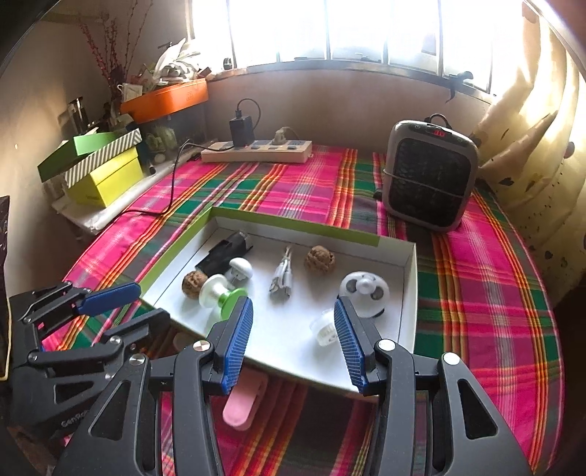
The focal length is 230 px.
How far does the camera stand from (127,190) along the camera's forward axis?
0.443m

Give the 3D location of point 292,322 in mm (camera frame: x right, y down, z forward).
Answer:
(1, 67, 189)

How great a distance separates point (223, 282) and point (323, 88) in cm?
51.1

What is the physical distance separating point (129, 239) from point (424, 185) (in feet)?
1.389

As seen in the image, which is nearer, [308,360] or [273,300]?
[308,360]

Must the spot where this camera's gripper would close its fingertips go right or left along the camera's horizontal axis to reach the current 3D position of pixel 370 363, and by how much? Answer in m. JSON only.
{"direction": "right", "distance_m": 0.028}

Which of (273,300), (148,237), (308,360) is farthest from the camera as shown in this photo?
(148,237)

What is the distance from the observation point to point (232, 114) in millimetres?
576

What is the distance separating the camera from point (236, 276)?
21.4cm

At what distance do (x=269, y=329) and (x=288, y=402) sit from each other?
0.066m

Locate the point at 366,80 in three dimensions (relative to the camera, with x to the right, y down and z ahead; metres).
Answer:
(0.176, -0.387, 0.400)

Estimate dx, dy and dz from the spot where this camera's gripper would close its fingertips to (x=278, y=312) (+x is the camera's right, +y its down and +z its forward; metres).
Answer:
(-0.012, 0.023, 0.067)

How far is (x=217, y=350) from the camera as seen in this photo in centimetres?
7.6

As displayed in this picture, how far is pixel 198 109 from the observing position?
55.6cm

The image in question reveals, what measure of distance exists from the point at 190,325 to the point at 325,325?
0.409 ft

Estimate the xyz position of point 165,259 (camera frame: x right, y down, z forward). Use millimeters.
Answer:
(-132, 14, 212)

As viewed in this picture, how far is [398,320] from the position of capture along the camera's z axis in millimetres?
178

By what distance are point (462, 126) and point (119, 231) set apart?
0.757 meters

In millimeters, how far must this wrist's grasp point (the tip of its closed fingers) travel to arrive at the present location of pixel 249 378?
67

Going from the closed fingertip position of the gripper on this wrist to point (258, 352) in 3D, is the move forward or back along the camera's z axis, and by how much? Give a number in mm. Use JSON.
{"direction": "forward", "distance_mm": 40}

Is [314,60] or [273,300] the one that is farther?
[314,60]

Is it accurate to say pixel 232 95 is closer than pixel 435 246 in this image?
No

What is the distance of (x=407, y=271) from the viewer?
201 millimetres

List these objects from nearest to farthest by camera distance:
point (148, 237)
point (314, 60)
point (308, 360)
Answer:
point (308, 360) < point (148, 237) < point (314, 60)

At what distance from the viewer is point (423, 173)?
0.221 metres

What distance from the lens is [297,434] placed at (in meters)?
0.120

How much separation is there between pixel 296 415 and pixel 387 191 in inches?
10.40
